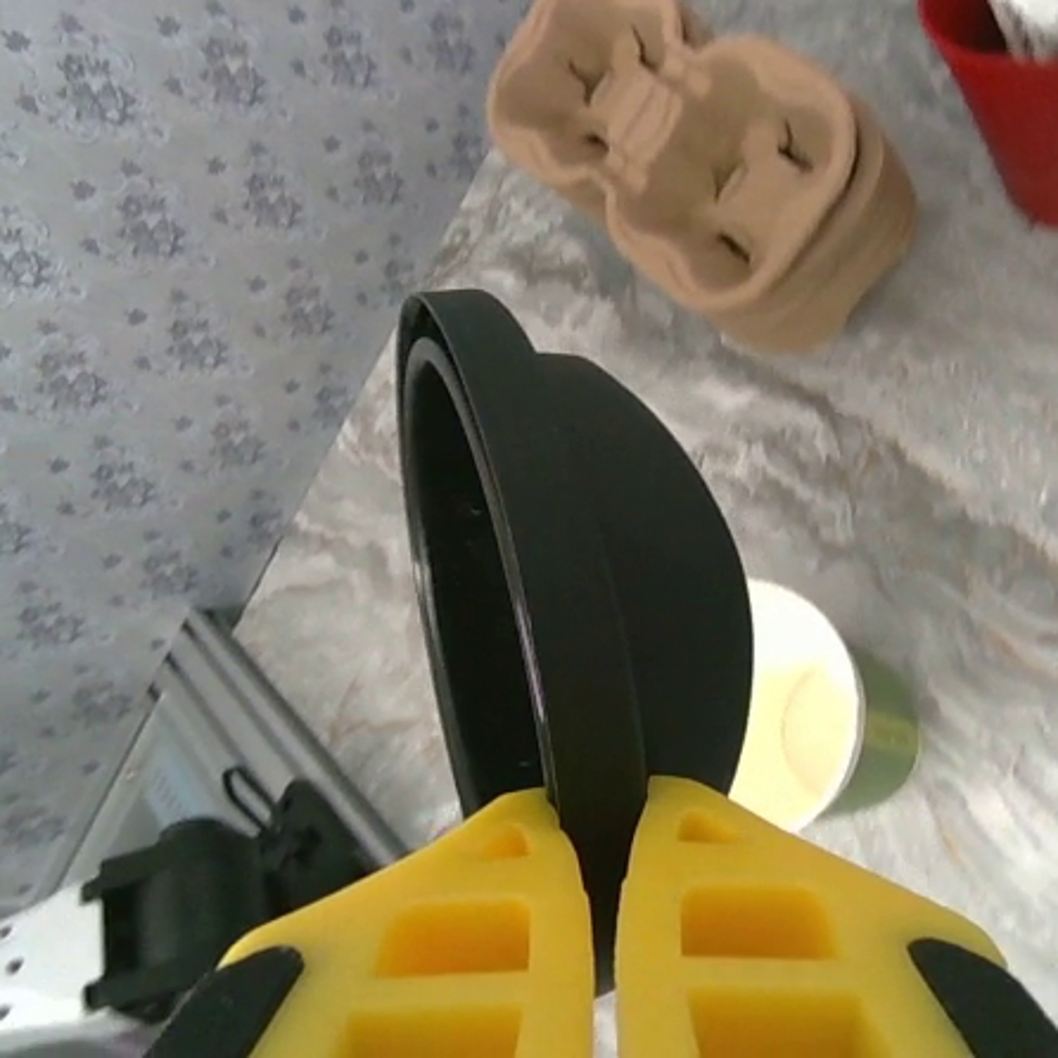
What gripper opening do I need for the brown cup carrier?

10.5 centimetres

Compute the depth of the lid in camera coordinates.

8.6 centimetres

How far from the camera would you say the brown cup carrier is?

42.4 centimetres

What's the length of the vector from the brown cup carrier at (738,179) to the lid at (584,613)?

37.8 centimetres

